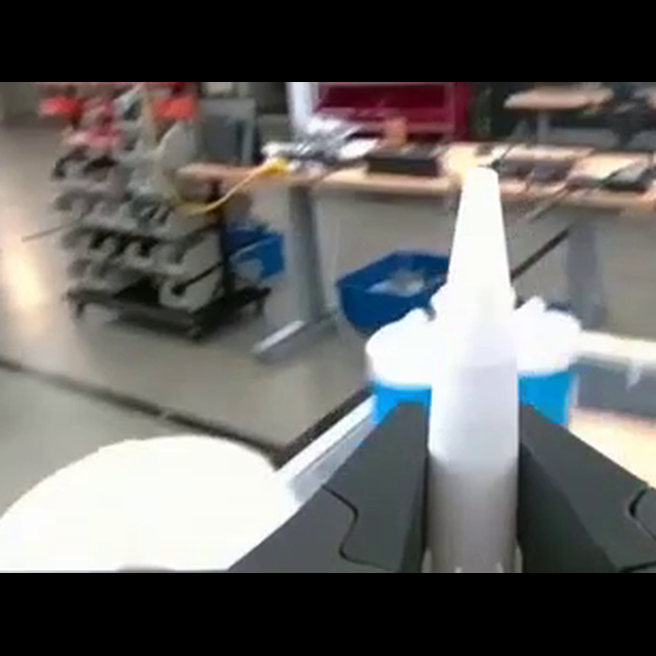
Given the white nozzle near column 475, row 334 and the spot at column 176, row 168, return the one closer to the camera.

The white nozzle near column 475, row 334

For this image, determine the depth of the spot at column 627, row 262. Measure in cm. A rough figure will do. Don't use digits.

Three hundred fifty centimetres

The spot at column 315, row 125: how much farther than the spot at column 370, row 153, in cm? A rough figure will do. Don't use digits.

Forty-four centimetres

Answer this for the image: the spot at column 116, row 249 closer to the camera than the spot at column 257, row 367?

Nope

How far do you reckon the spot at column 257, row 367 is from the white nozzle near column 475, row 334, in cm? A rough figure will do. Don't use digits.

Two hundred seventy-seven centimetres

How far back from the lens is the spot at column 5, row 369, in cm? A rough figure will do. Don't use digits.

Three hundred seven centimetres

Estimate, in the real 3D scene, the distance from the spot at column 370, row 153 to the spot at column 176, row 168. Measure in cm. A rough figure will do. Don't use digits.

Eighty-five centimetres

